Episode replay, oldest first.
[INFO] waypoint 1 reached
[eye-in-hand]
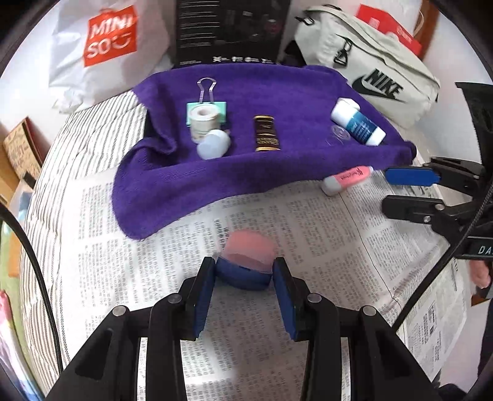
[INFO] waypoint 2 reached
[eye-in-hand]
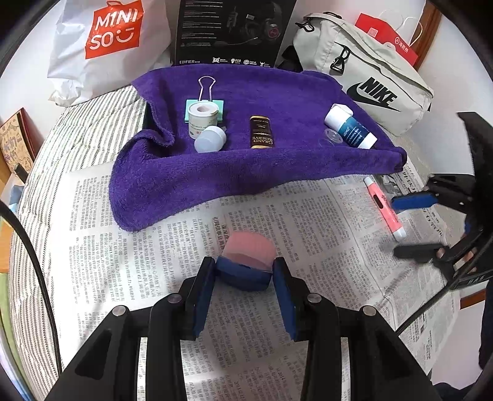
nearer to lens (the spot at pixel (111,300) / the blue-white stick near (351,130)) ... The spot at pixel (111,300).
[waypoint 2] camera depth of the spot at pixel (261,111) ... 0.218 m.
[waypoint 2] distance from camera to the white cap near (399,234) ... 0.164 m.
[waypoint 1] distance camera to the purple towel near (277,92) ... 0.242 m.
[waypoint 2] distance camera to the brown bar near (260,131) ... 0.179 m.
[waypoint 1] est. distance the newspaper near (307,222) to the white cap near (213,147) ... 0.100 m.
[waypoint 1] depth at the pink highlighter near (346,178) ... 0.163 m.
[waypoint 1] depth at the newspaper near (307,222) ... 0.150 m.
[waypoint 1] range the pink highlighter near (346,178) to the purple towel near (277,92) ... 0.178 m.
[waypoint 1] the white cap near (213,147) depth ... 0.149 m.
